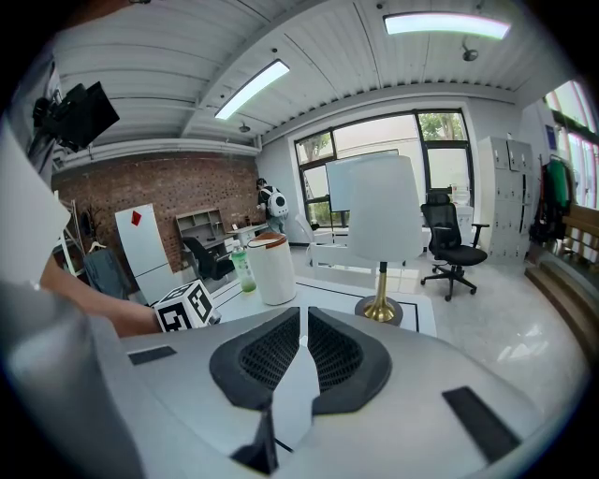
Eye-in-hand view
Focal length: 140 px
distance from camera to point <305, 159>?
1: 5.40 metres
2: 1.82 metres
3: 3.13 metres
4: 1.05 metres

3

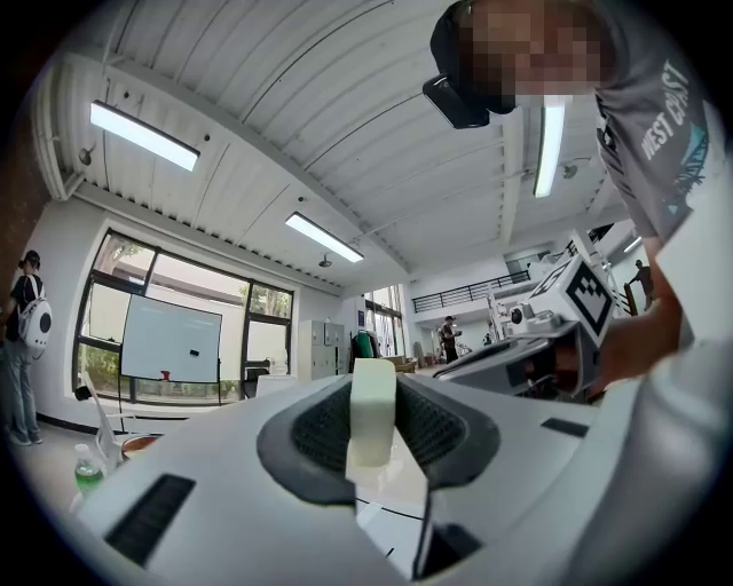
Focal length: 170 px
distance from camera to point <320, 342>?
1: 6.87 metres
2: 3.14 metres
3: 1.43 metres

2

